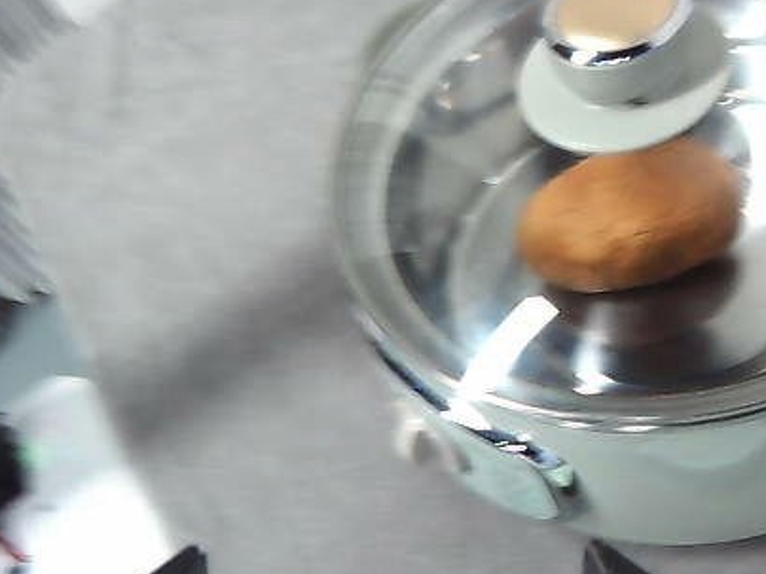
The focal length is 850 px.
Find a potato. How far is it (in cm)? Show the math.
Pixel: (630, 218)
Edge pixels: (518, 243), (740, 194)
Apparent size = sqrt((740 - 518)^2 + (243 - 194)^2) = 227 px
Actual size ≈ 9.1 cm
Depth = focal length * actual size / apparent size = 850 * 9.1 / 227 = 34.1 cm
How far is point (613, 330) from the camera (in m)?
0.39
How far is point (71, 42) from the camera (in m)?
0.71
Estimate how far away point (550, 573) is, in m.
0.39
